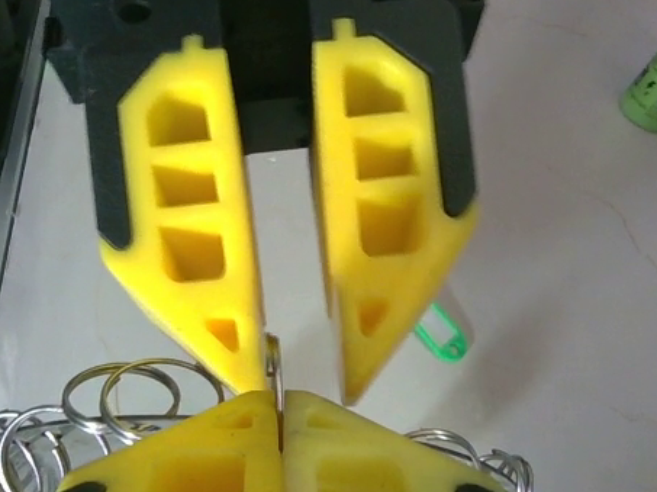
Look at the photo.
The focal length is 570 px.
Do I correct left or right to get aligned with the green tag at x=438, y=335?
right
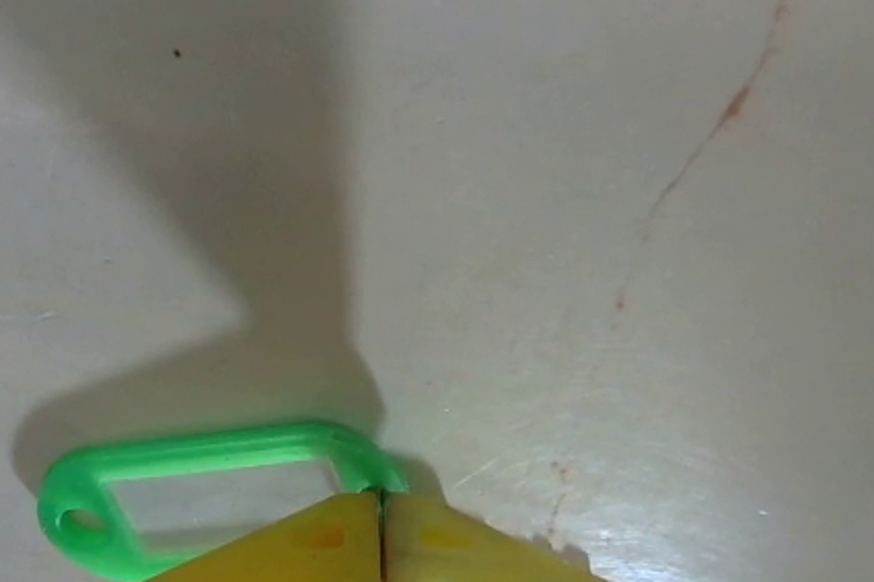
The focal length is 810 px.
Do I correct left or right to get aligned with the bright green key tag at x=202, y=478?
left
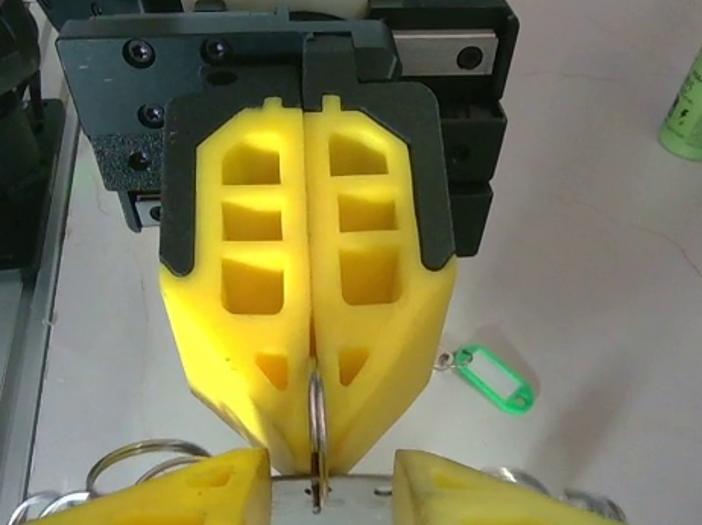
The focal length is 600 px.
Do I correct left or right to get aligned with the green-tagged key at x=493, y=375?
right
